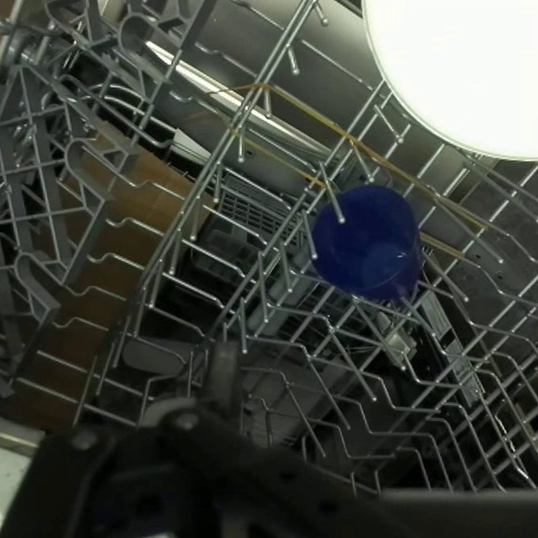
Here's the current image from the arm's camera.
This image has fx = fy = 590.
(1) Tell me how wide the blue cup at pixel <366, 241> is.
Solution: Close to 76 millimeters.
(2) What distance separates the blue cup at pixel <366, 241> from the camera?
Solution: Depth: 411 millimeters.
